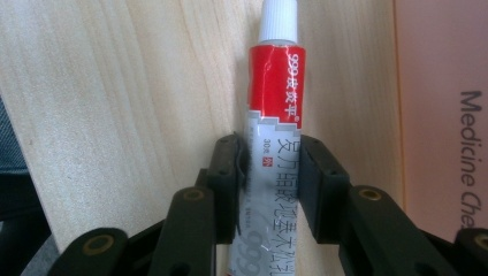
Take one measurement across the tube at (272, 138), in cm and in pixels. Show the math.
True size ~ 1.8 cm
Edge pixels: (247, 137), (299, 140)
Apparent size = sqrt((299 - 247)**2 + (140 - 137)**2) = 52 px
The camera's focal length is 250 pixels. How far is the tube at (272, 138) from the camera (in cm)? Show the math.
Distance from the camera = focal length * true size / apparent size = 250 * 1.8 / 52 = 8.7 cm
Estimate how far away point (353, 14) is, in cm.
11.5
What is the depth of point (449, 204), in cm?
9.8
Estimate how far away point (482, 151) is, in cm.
8.3
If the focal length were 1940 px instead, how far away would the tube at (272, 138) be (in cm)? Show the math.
Distance from the camera = focal length * true size / apparent size = 1940 * 1.8 / 52 = 67.2 cm
